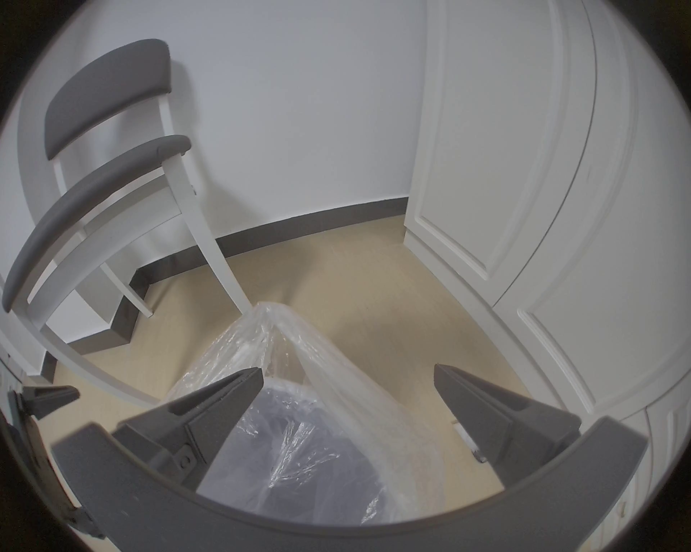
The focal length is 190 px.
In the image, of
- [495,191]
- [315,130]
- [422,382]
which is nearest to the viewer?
[495,191]

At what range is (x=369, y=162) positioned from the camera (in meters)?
0.647

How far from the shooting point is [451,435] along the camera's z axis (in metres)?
0.273

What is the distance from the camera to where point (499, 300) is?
0.356m

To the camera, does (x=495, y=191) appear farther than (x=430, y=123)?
No

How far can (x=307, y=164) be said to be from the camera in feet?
1.876

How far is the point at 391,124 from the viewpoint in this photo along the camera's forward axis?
22.14 inches

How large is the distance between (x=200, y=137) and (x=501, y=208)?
2.595 feet

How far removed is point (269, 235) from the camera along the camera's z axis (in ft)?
2.233

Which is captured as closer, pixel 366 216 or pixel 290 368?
pixel 290 368

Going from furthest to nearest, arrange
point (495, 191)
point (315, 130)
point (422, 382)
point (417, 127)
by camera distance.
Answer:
point (417, 127)
point (315, 130)
point (422, 382)
point (495, 191)

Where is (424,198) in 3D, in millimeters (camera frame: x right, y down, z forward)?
(235, -233, 508)

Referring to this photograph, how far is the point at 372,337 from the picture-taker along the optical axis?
442 millimetres

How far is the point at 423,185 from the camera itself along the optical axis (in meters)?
0.488

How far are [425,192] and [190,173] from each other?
2.378 ft

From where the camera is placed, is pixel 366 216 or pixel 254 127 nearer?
pixel 254 127

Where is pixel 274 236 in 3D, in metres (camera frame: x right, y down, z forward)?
(-0.277, -0.157, 0.694)

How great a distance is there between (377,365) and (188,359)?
19.36 inches

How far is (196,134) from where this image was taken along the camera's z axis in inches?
14.38

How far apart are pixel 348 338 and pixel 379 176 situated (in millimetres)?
632

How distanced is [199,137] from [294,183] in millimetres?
345

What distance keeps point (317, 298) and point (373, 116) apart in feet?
2.119

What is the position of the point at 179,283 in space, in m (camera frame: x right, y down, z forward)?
(-0.635, 0.025, 0.569)
